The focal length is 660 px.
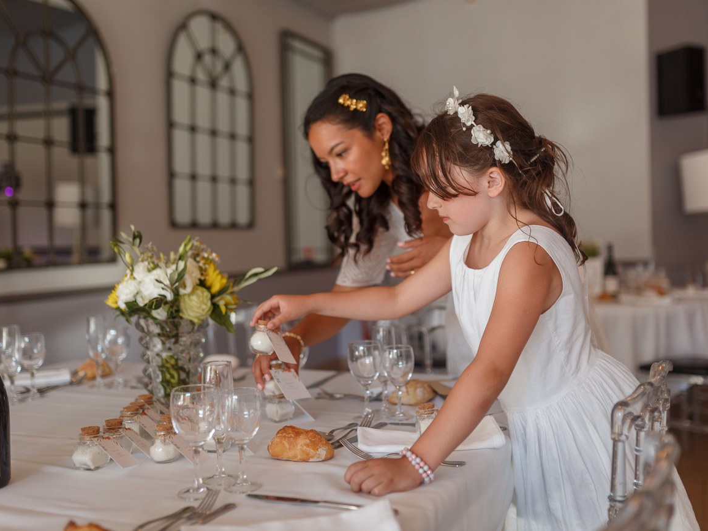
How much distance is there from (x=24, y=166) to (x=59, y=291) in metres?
0.69

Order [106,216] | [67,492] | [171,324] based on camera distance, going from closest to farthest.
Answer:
1. [67,492]
2. [171,324]
3. [106,216]

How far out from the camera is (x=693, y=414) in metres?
4.51

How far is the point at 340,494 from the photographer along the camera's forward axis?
1010mm

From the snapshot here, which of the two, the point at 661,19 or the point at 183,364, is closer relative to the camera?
the point at 183,364

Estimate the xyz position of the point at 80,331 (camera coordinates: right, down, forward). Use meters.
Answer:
(-1.55, 0.37, 3.73)

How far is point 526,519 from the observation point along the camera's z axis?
133 cm

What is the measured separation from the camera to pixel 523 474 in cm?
132

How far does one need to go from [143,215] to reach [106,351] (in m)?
2.49

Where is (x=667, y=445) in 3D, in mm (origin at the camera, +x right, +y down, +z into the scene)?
(354, 204, 750)

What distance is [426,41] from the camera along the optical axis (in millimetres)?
6070

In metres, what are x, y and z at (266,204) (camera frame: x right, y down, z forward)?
(-0.72, -0.50, 5.42)

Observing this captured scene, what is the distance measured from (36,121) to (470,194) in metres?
2.93

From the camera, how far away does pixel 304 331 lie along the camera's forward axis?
6.17 ft

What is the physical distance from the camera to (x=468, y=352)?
6.92 feet

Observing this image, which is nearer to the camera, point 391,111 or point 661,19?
point 391,111

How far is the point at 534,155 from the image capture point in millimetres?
1427

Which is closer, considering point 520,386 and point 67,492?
point 67,492

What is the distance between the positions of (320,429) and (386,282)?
59.3 inches

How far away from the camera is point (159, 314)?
154 cm

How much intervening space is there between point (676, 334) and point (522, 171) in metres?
3.05

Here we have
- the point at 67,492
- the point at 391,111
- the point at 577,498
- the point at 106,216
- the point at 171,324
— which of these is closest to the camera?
the point at 67,492

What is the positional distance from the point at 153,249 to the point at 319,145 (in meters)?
0.67
